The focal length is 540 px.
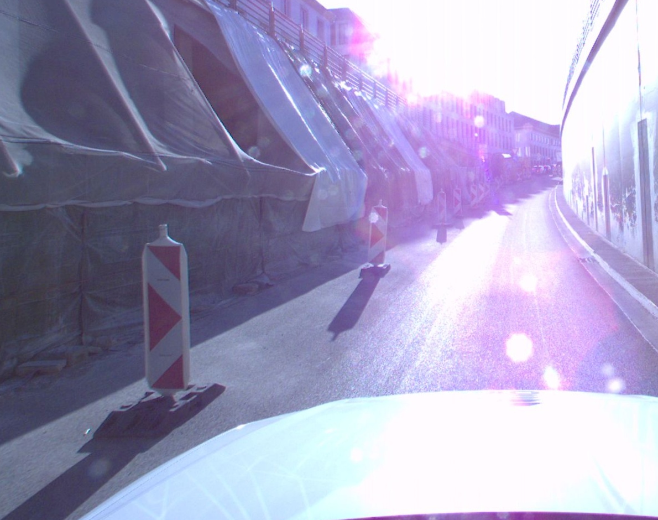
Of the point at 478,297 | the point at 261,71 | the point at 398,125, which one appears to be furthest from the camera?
the point at 398,125

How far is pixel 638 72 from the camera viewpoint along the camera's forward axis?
754cm

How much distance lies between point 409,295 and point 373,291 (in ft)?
2.21

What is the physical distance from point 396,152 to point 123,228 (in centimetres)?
1489

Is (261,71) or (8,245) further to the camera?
(261,71)

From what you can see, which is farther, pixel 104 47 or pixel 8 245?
pixel 104 47

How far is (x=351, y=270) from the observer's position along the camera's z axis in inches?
410

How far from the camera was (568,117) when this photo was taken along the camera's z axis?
21327mm

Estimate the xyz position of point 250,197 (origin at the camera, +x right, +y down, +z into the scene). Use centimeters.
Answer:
(-110, -99, 908)

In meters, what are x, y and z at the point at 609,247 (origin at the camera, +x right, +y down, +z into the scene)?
(5.96, -0.16, 10.43)

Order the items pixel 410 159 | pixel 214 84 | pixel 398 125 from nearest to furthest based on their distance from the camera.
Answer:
pixel 214 84 < pixel 410 159 < pixel 398 125

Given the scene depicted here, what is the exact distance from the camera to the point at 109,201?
647cm

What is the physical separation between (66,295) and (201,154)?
265 cm

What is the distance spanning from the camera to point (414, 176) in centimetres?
2047

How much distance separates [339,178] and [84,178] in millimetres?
6830

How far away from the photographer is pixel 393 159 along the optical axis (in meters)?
18.5

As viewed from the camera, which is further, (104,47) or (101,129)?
(104,47)

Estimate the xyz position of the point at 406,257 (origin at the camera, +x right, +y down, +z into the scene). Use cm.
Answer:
(174, -4, 1172)

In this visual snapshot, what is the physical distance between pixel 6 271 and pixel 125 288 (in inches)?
58.5

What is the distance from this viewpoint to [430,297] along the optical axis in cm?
749

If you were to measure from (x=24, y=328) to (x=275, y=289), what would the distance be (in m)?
3.76

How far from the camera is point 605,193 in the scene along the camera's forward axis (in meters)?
11.6

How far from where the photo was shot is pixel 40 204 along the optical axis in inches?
223
